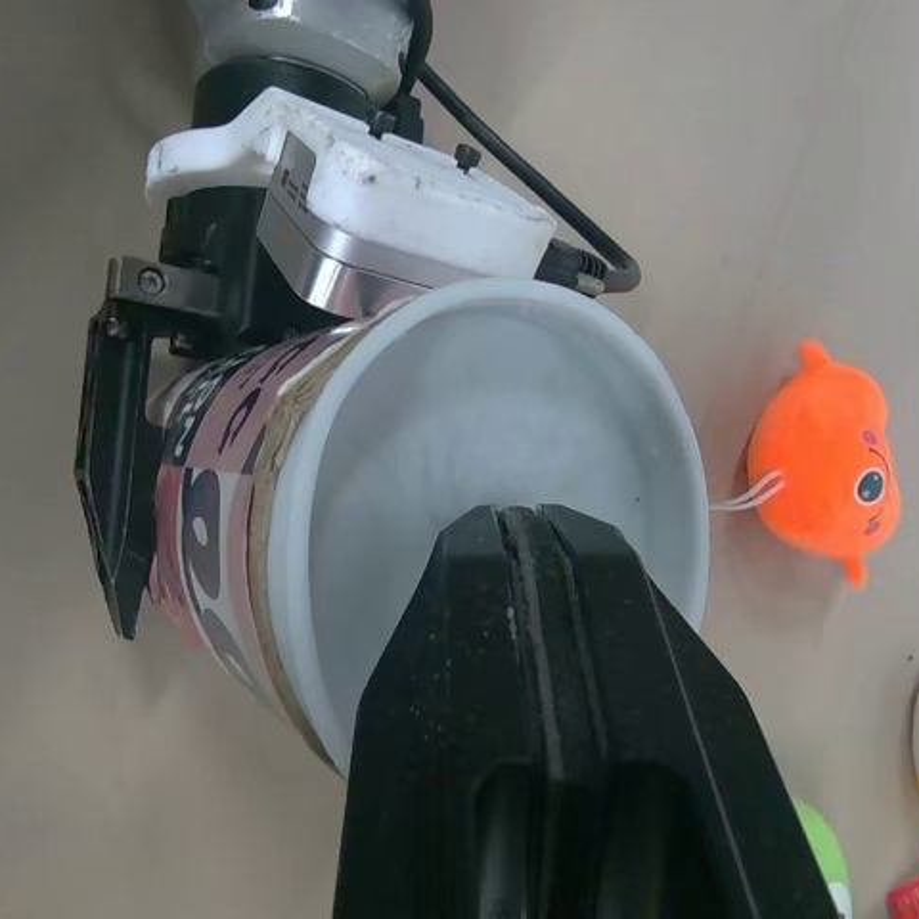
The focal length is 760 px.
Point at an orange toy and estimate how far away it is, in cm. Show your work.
Position in the image: (820, 448)
Opposite edges: (789, 541), (878, 385)
Size in the image = √((878 − 789)² + (541 − 385)²) = 180 px
Physical size ≈ 8.0 cm
Distance from the camera = focal length × physical size ÷ size in the image = 760 × 8.0 ÷ 180 = 33.8 cm
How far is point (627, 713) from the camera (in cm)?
6.0
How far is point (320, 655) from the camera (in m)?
0.093
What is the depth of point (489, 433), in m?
0.107
